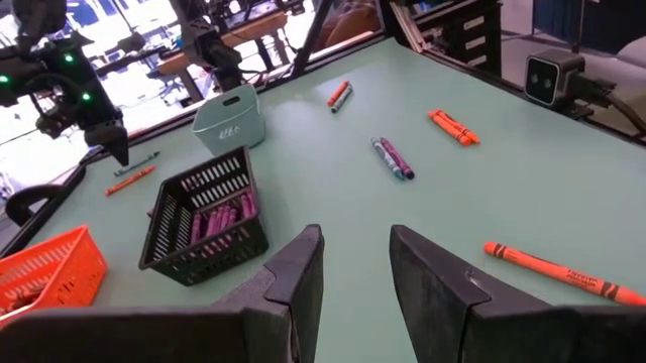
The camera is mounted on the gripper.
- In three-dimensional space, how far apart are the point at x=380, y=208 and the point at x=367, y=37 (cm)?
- That's roughly 54.7 cm.
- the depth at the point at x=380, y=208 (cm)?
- That's 31.8 cm.
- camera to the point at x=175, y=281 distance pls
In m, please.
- I'd say 0.328 m.
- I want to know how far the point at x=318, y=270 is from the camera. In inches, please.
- Roughly 3.5 in from the viewpoint.
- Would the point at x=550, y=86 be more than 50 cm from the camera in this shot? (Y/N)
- N
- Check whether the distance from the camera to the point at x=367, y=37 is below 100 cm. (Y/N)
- Y
